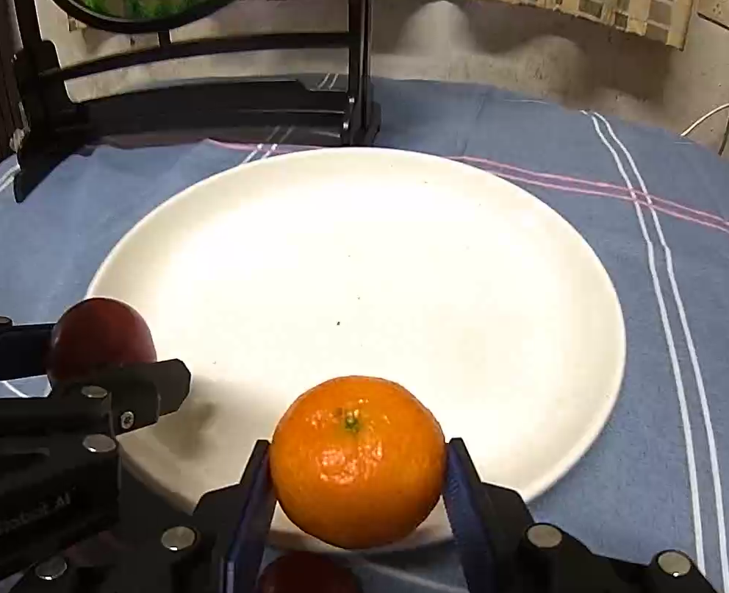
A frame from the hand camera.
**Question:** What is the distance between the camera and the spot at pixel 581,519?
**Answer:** approximately 14.0 cm

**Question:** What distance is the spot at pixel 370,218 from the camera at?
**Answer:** approximately 27.5 cm

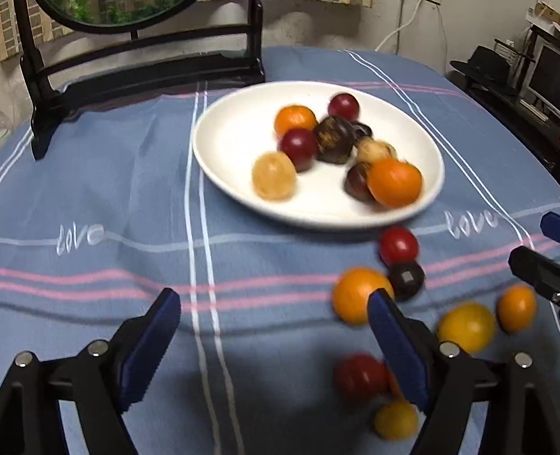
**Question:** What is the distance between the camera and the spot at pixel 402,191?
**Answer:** approximately 19.4 cm

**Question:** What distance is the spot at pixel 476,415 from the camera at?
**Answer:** approximately 12.9 cm

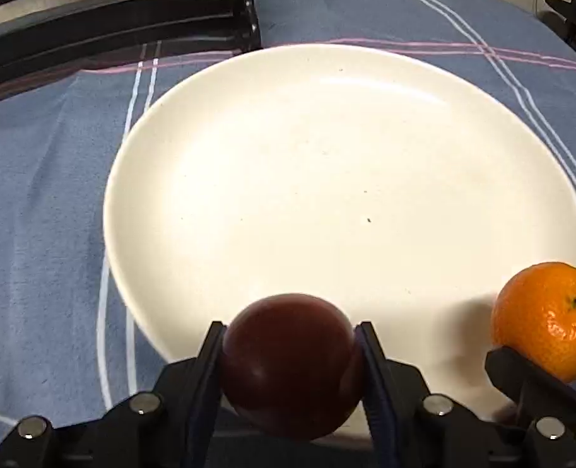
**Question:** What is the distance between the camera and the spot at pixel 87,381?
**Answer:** approximately 14.3 cm

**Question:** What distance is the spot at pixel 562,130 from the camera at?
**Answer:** approximately 25.4 cm

